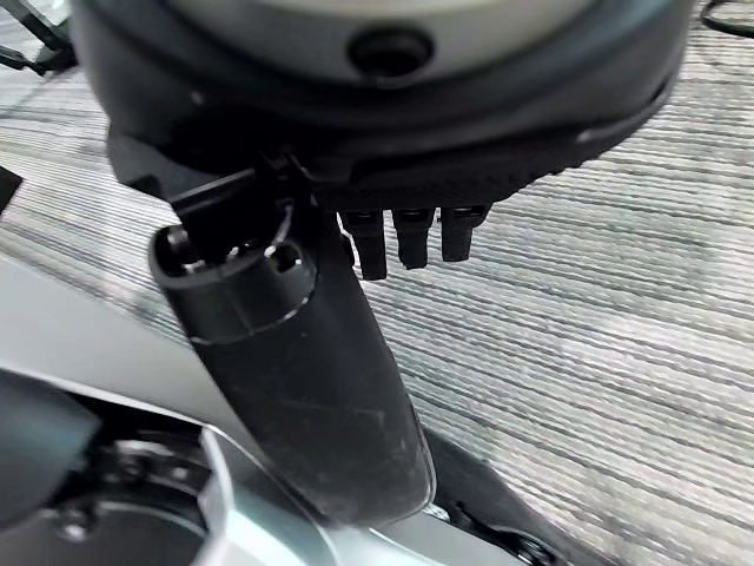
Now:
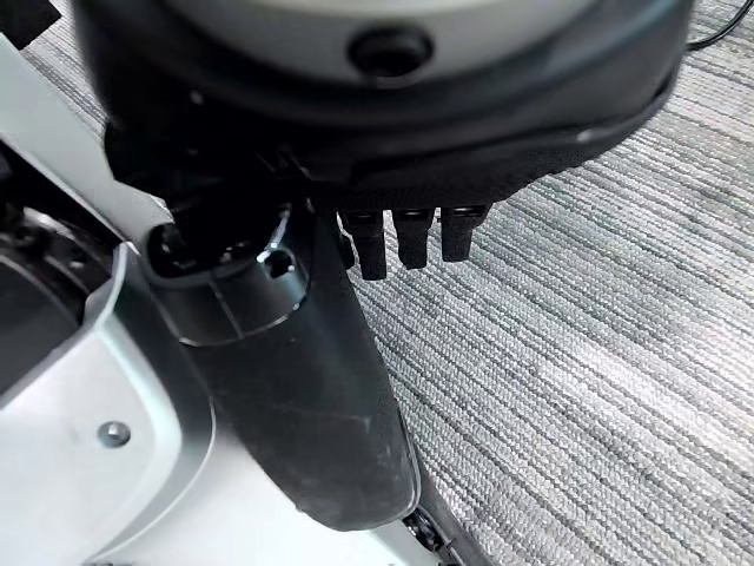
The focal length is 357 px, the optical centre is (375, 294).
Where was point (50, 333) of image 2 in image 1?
[195, 533]
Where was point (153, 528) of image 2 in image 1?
out of view
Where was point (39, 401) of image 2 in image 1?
out of view
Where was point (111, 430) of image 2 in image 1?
out of view
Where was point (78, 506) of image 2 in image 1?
out of view
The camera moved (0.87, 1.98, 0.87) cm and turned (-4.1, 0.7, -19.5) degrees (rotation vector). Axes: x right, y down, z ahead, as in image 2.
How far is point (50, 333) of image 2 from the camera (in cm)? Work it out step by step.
Same point in image 1: (195, 533)
Lens distortion: small
Corrected for the turn = (195, 533) rotated by (4.1, -0.7, 19.5) degrees = (133, 429)
Disparity in y = 429 − 333 = 96 px
Pixels from centre = 429 − 294 = 135 px
Depth = (focal length × move down − pixels from centre × move ahead) / disparity = (357 × 1.98 − 135 × 0.87) / 96 = (706.86 − 117.45) / 96 = 589.41 / 96 = 6.1 cm
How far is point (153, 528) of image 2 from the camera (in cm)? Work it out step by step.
Same point in image 1: out of view, so can't triangulate
Estimated depth ≈ 10.7 cm
